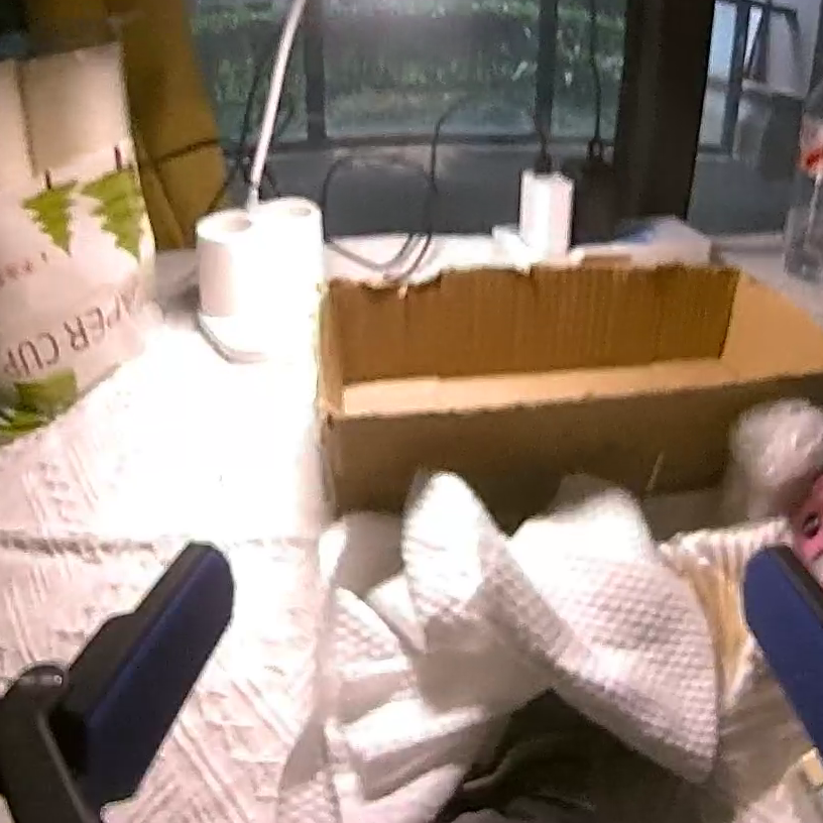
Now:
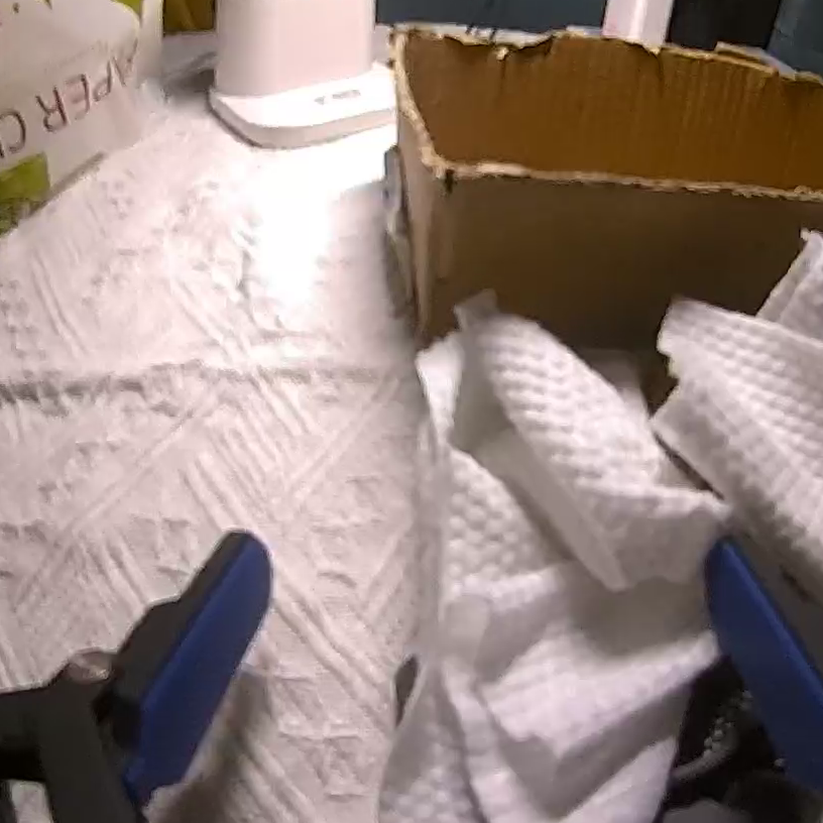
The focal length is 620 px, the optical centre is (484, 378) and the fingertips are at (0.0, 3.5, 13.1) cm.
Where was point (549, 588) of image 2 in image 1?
[394, 669]
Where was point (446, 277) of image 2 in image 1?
[342, 478]
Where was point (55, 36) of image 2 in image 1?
[75, 279]
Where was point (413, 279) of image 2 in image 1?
[327, 477]
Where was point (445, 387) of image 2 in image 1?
[333, 549]
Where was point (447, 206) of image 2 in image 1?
[336, 437]
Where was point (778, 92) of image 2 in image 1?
[642, 283]
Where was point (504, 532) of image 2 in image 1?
[372, 637]
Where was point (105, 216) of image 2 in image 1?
[121, 418]
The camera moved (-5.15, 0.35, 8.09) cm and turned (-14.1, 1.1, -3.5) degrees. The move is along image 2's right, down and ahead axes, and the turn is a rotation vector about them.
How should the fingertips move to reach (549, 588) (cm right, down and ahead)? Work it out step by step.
Same point in image 1: (394, 669)
Lens distortion: too large to triangulate
Depth by eye ≈ 11.3 cm
Right of the camera ≈ 1.2 cm
Down from the camera ≈ 4.0 cm
From the fingertips = (right, down, depth) - fingertips = (1.2, 4.0, 11.3) - (0.0, 3.5, 13.1) = (1.2, 0.5, -1.8) cm
If I closed now, would that point be between the fingertips? yes
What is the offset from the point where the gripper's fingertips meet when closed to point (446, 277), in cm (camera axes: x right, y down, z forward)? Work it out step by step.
Same point in image 1: (342, 478)
Lens distortion: small
Corrected for the turn = (342, 478) rotated by (14.1, -1.1, 3.5) degrees = (329, 315)
Shift in x = 329 - 446 = -117 px
Pixels from centre = 329 - 484 = -155 px
Depth = (focal length · move right - pixels from centre · move ahead) / shift = (620 · (-5.15) - (-155) · 8.09) / (-117) = (-3193 - (-1253.95)) / (-117) = -1939.05 / (-117) = 16.6 cm
Right of the camera = (x - centre x) · depth / focal length = (446 - 484) · 16.6 / 620 = -1.0 cm
Down from the camera = (y - centre y) · depth / focal length = (277 - 378) · 16.6 / 620 = -2.7 cm
From the fingertips = (right, down, depth) - fingertips = (-1.0, -2.7, 16.6) - (0.0, 3.5, 13.1) = (-1.0, -6.2, 3.5) cm
If I closed now, would that point be between the fingertips? no
